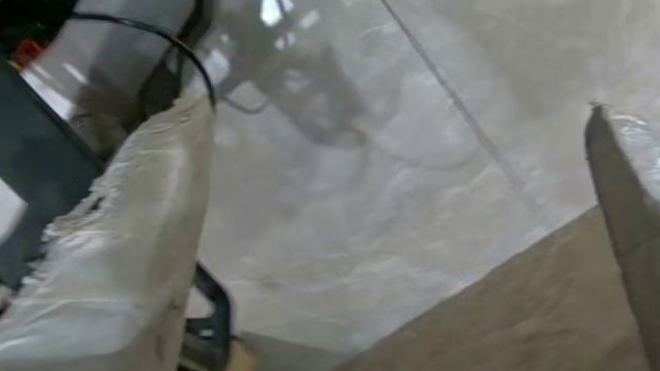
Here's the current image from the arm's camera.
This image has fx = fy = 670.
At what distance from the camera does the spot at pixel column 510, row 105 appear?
about 81.1 centimetres

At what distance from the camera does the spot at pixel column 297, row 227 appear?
about 89.7 centimetres

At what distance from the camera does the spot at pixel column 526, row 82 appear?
about 80.0 centimetres

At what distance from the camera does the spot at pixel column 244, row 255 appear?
about 91.9 centimetres

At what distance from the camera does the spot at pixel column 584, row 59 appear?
about 78.5 centimetres

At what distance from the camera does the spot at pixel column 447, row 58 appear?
about 79.8 centimetres

